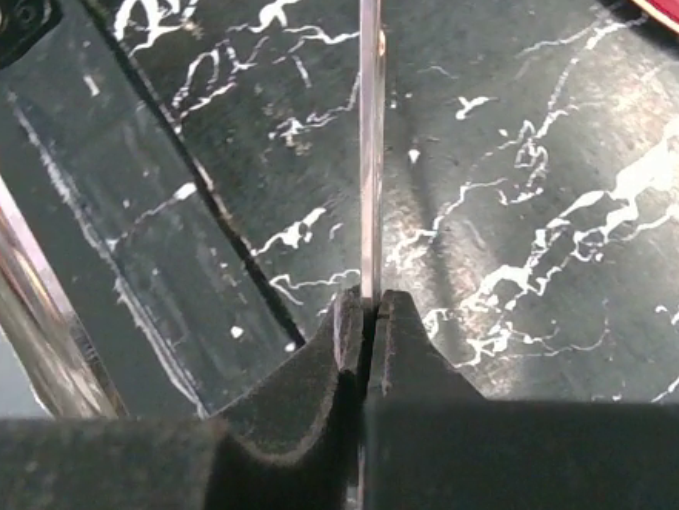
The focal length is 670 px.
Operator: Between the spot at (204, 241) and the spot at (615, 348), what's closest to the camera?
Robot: spot at (615, 348)
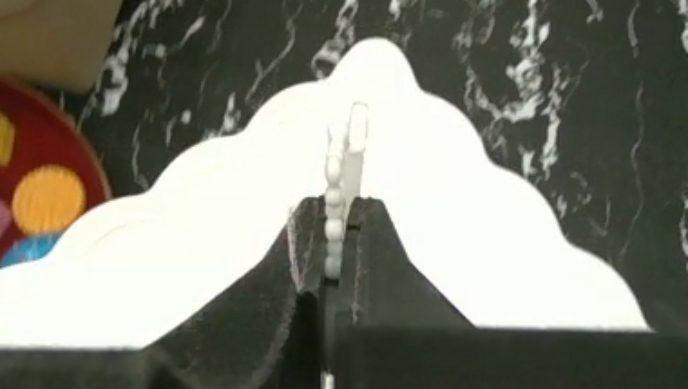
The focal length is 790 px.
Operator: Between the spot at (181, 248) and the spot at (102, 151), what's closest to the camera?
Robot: spot at (181, 248)
